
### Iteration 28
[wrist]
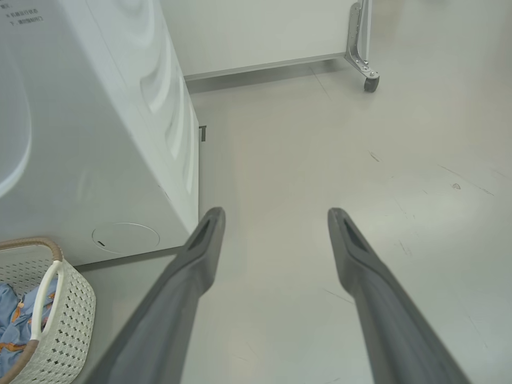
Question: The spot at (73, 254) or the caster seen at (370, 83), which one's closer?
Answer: The spot at (73, 254).


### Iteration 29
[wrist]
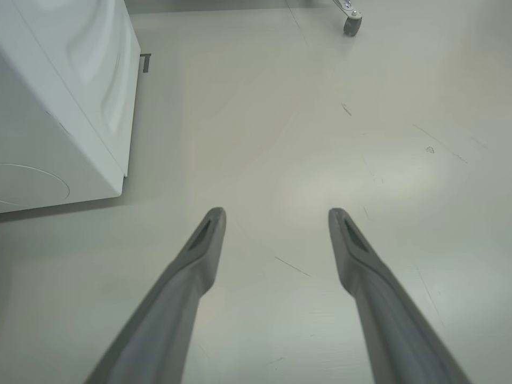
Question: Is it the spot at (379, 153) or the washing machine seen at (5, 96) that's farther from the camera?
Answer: The spot at (379, 153).

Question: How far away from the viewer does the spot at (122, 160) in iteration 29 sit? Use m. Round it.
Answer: About 0.44 m.

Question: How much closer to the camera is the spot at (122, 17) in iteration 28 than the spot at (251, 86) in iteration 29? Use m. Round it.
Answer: 0.24 m.

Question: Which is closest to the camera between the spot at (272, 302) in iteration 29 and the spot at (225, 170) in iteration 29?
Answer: The spot at (272, 302) in iteration 29.

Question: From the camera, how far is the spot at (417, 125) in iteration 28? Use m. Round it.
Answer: About 0.74 m.

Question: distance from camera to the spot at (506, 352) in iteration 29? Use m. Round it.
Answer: About 0.33 m.

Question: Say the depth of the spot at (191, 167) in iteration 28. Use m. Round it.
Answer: About 0.62 m.

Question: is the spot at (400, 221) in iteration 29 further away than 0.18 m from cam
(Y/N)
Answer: Y.

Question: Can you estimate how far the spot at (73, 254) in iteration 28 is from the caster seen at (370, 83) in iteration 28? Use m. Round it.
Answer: About 0.93 m.

